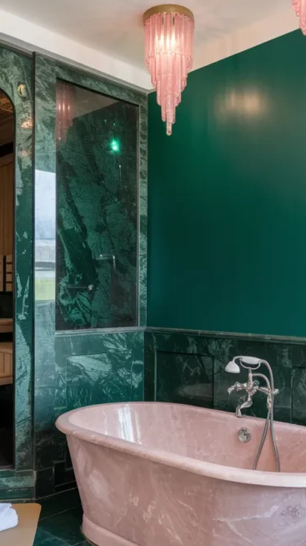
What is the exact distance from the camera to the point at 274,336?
2.93 meters

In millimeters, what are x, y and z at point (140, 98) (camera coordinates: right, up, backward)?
(-94, 1265, -3823)

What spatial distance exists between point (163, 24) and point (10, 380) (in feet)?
9.04

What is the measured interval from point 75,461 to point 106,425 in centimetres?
41

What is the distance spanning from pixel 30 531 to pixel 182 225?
2.09 meters

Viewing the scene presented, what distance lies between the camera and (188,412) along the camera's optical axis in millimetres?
2919

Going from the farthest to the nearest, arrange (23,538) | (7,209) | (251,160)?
(7,209), (251,160), (23,538)

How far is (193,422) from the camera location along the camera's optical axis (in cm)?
289

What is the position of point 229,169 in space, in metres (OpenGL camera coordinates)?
(0.47, 0.64, -3.25)

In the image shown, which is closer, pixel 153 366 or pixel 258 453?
pixel 258 453

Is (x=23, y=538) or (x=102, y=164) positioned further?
(x=102, y=164)

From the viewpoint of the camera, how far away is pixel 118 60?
3.60 m

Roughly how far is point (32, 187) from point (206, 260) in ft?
3.90

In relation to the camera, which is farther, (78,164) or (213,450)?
(78,164)

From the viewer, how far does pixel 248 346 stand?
305 cm

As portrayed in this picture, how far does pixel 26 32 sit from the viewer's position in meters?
3.10

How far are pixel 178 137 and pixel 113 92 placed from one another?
1.79ft

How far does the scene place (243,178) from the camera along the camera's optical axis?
10.4 feet

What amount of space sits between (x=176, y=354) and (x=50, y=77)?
1.95 metres

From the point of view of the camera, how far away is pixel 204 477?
6.39 ft

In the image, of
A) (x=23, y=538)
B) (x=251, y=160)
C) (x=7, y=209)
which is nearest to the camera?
(x=23, y=538)

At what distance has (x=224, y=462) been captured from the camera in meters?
2.73

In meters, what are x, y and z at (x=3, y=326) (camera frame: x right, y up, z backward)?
(-1.33, -0.48, -4.52)
